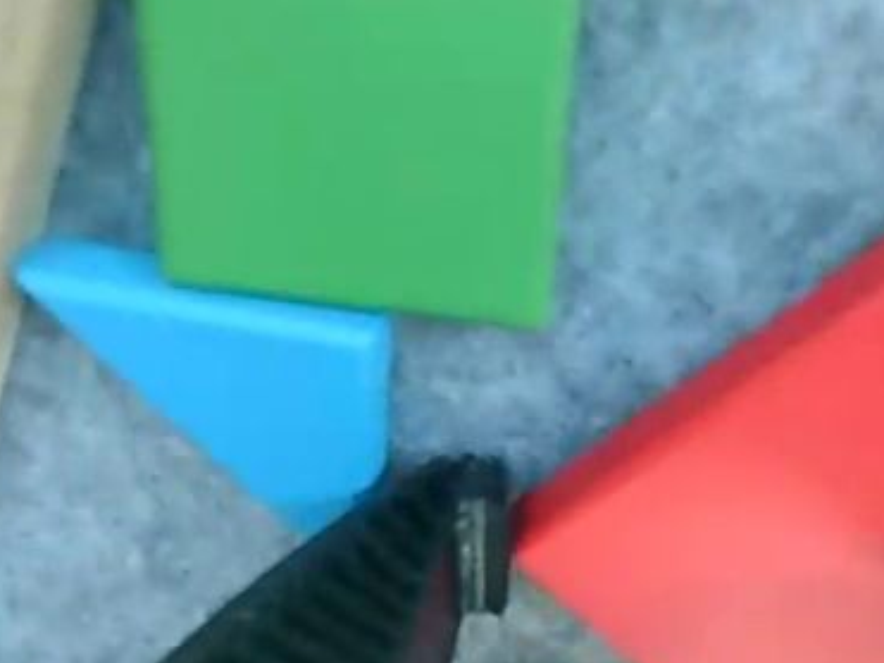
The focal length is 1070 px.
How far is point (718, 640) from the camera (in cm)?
11.7
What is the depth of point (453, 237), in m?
0.095
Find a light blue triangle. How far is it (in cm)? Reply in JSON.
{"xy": [277, 385], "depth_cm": 10.3}
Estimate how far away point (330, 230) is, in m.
0.095
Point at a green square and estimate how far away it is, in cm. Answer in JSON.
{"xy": [356, 60], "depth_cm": 8.7}
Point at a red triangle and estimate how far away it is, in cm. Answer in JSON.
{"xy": [770, 540], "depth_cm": 11.0}
